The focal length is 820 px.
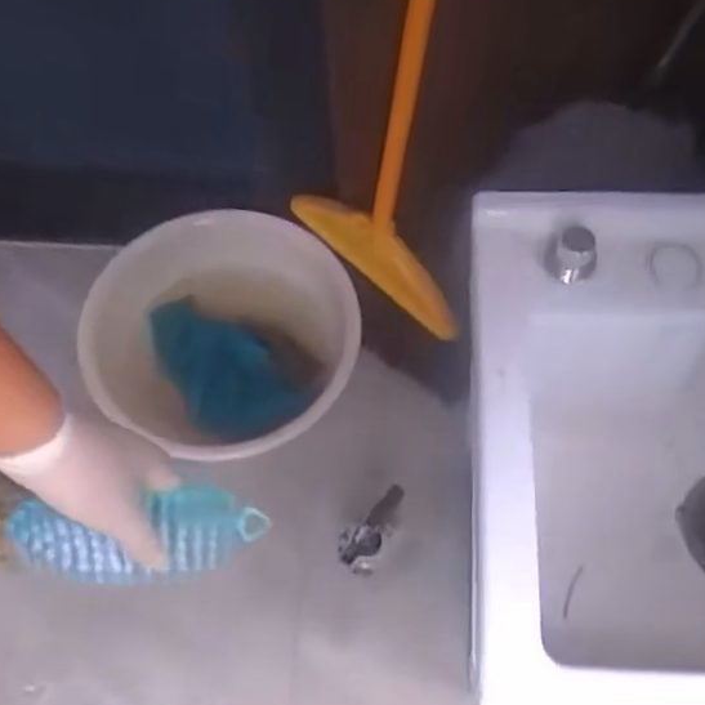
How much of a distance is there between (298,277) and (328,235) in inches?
2.85

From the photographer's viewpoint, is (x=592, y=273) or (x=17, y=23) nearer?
(x=592, y=273)

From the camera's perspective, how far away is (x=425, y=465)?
962 millimetres

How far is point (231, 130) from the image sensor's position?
3.271 ft

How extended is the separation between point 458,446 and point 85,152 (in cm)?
58.2

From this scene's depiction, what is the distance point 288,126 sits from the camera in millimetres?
982

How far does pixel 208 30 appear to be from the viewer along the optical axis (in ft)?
2.808

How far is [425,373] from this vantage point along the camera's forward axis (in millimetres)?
1007

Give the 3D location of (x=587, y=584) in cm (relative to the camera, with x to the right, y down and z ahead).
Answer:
(21.2, 21.0, 73.3)

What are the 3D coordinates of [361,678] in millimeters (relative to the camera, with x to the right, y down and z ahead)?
(10, 342, 861)

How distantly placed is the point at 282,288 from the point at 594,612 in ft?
1.641

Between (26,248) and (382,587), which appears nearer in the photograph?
(382,587)

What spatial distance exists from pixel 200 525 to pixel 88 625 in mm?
423

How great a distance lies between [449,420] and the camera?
3.229 ft

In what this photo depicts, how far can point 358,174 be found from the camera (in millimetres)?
1037

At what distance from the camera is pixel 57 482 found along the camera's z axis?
0.475 m

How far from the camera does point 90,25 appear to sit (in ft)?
2.857

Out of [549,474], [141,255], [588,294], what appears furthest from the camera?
[141,255]

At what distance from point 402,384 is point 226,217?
0.289 metres

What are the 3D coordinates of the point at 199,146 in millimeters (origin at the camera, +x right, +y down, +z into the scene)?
(-187, -253, 1024)

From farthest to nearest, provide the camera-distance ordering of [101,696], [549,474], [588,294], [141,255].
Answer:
[141,255] → [101,696] → [549,474] → [588,294]

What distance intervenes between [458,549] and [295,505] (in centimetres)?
18.8
